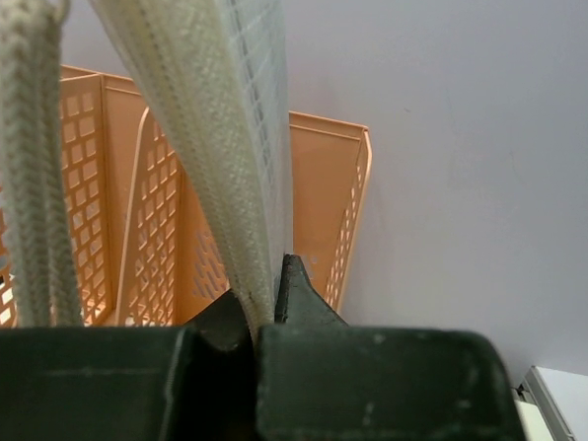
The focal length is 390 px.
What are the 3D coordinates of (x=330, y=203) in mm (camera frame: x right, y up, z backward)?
(33, 15, -353)

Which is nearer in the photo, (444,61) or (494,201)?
(444,61)

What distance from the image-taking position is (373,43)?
0.361 meters

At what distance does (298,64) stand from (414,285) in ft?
0.936

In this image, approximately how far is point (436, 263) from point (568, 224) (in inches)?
5.72

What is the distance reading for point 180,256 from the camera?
39.7cm

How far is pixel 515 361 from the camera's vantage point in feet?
1.650

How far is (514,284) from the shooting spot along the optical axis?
456 millimetres

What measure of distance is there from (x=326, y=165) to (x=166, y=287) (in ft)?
0.647

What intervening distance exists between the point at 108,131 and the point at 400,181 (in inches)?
11.68

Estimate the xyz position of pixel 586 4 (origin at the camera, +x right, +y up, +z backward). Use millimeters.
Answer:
(254, 187, -333)

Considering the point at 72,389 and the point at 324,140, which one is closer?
the point at 72,389

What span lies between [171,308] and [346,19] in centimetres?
33.4

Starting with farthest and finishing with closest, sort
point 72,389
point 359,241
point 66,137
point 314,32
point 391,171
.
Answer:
point 359,241
point 391,171
point 314,32
point 66,137
point 72,389

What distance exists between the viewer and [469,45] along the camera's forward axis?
0.354 m

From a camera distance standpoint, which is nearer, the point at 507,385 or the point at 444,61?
the point at 507,385

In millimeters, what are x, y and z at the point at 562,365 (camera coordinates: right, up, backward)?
(351, -189, -501)

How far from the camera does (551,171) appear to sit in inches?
15.60

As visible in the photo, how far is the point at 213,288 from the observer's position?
41.1cm

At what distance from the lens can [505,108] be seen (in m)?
0.375

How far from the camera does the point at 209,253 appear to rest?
1.292 ft

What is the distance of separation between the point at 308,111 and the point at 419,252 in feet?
0.670

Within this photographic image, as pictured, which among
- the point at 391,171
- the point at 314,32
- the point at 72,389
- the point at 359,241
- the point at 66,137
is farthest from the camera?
the point at 359,241
